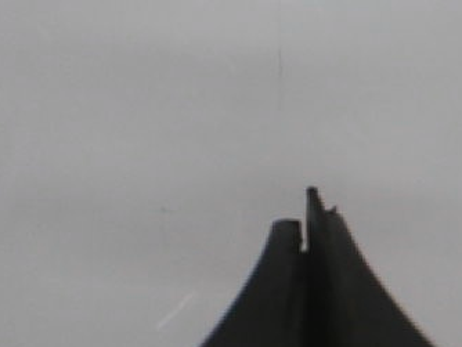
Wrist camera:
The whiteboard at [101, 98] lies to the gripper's left.
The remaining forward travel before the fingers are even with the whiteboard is 185 mm.
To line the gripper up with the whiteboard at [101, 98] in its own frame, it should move 93 mm to the left and 43 mm down.
